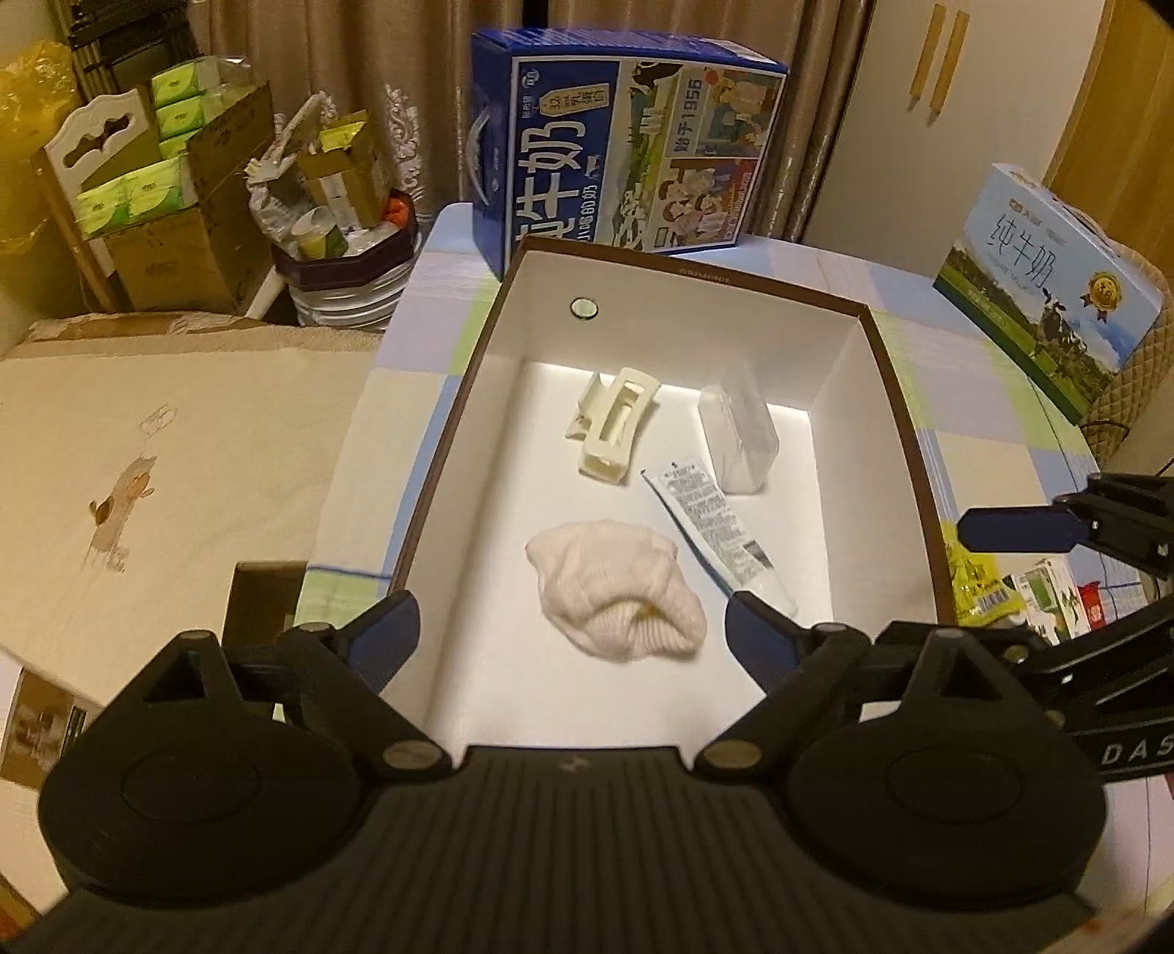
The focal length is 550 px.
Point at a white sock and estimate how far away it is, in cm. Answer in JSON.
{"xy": [613, 588], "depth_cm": 27.2}
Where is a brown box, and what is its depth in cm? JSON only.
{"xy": [348, 180], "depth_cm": 82.2}
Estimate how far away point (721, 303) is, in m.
0.355
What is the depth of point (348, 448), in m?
0.367
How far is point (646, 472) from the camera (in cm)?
37.8
